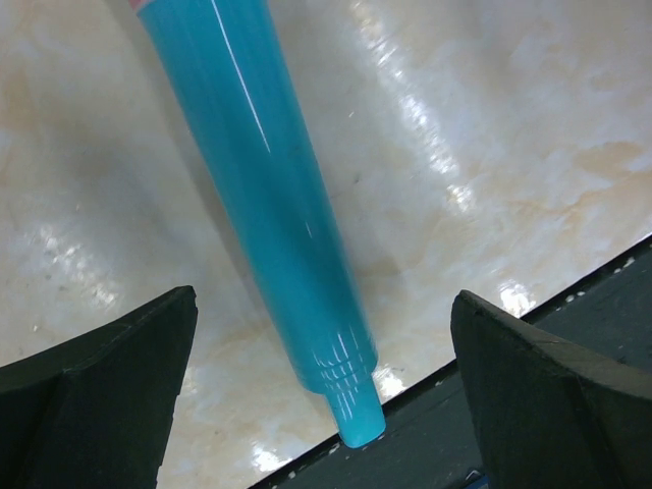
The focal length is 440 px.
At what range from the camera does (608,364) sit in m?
0.09

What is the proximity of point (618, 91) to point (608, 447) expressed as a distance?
0.15m

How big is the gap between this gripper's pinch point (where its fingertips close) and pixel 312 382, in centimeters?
3.5

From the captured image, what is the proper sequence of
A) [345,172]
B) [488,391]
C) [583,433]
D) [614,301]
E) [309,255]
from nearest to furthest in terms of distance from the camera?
1. [583,433]
2. [488,391]
3. [309,255]
4. [345,172]
5. [614,301]

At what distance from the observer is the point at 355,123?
157 mm

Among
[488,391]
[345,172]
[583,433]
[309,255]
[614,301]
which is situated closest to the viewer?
[583,433]

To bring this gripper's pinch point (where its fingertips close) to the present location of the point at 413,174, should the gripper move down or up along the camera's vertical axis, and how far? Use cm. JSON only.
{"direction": "up", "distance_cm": 4.6}

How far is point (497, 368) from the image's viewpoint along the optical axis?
0.361 feet

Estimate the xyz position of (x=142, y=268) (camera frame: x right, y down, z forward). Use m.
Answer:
(-0.068, 0.009, 0.160)

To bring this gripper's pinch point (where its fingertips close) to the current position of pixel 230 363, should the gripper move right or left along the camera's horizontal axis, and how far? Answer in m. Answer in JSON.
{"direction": "left", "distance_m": 0.036}

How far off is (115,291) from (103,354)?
0.08 m

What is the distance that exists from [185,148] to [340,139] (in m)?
0.05

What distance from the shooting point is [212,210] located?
15.8 cm

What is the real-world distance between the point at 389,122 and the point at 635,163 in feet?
0.35

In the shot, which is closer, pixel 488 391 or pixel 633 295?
pixel 488 391

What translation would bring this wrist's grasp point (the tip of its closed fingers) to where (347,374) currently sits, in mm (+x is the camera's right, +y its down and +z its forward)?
(10, 28, 12)

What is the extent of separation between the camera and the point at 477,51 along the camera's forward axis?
0.16 meters

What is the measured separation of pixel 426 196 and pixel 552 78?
6.3cm

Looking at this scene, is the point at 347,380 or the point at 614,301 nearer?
the point at 347,380

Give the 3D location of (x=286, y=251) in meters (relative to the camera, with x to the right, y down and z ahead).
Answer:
(-0.013, 0.002, 0.140)

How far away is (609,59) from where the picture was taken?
16.6 cm

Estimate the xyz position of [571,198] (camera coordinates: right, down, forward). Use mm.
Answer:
(100, -19, 181)

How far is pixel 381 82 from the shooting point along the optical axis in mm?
155

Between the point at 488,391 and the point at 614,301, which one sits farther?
the point at 614,301

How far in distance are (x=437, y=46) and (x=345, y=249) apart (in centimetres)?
8.0

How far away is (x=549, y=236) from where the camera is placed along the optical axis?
0.18 m

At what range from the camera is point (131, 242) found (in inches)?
6.18
